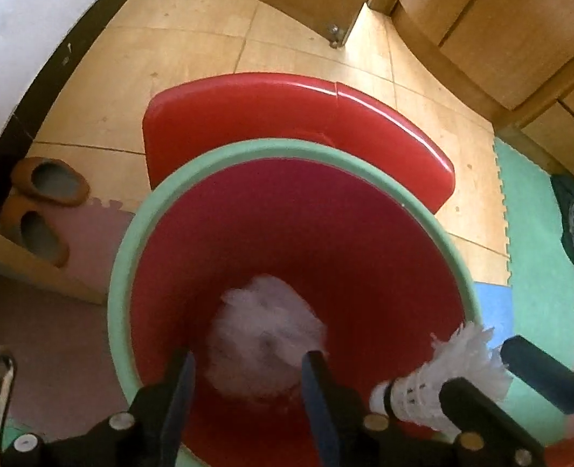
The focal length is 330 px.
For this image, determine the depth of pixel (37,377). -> About 0.505 metres
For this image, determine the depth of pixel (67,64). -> About 0.719 metres
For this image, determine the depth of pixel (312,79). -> About 0.246 metres
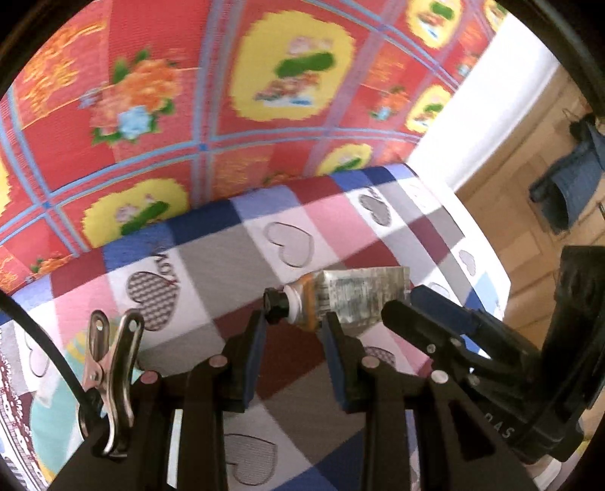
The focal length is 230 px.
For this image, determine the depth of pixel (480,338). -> About 0.122 metres
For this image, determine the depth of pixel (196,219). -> About 0.222 metres
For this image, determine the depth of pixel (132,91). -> About 0.091 metres
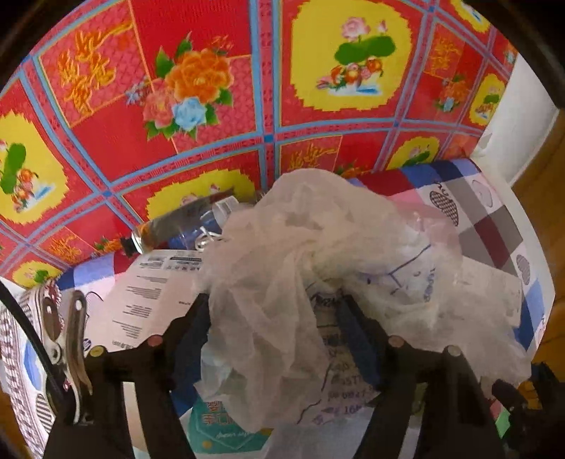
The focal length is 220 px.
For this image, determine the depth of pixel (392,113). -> About 0.170 metres
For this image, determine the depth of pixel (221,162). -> About 0.172 metres
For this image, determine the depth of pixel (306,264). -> About 0.084 metres
